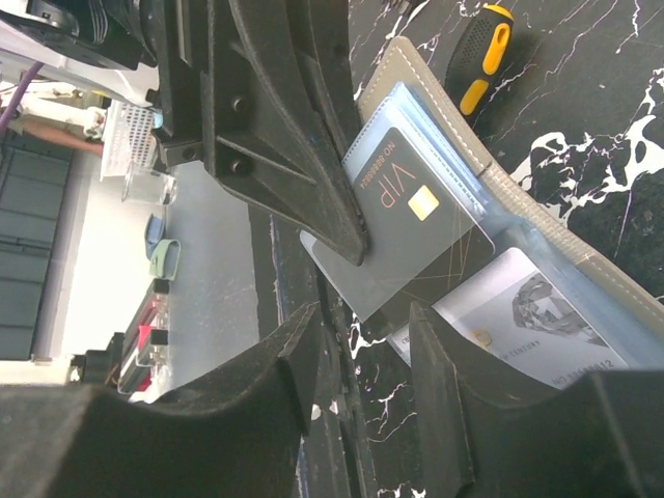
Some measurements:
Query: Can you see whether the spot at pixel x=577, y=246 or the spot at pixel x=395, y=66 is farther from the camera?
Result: spot at pixel x=395, y=66
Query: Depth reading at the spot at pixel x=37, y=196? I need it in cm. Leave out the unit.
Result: 250.6
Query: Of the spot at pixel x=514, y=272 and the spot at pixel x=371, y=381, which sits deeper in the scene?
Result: spot at pixel x=371, y=381
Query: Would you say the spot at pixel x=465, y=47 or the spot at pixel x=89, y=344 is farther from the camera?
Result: spot at pixel x=89, y=344
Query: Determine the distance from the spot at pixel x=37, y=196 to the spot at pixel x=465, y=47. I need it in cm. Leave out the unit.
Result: 277.9
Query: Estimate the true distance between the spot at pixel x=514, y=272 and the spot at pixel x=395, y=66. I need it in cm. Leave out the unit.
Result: 8.2
